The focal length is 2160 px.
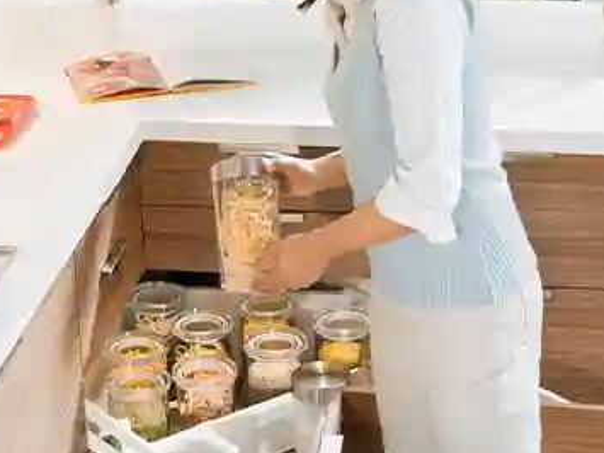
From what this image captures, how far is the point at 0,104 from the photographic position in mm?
3296

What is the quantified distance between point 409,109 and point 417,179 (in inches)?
3.3

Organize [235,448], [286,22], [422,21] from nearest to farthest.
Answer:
[422,21], [235,448], [286,22]

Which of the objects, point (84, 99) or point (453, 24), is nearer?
point (453, 24)

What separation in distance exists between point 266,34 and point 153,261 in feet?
1.65

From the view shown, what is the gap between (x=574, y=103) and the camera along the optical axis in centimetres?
334

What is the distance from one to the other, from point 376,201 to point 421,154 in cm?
9

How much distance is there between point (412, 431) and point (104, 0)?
132cm

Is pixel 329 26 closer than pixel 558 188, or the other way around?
pixel 329 26

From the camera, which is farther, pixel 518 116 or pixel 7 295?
pixel 518 116

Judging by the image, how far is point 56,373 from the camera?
112 inches

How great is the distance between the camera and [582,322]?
3358mm

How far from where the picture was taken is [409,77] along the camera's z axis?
8.30 ft

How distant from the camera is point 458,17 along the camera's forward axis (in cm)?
257

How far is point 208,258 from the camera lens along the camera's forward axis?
11.1ft

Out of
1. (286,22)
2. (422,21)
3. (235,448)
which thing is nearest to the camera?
(422,21)

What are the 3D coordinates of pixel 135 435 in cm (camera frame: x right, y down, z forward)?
(-22, 28, 288)

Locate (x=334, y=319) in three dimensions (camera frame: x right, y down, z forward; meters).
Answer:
(0.05, 0.14, 3.27)

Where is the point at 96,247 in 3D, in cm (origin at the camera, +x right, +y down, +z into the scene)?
(-29, 3, 307)

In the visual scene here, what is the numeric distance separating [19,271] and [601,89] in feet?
3.62

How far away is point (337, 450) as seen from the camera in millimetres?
2879

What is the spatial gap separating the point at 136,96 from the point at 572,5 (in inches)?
34.7

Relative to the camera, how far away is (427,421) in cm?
278
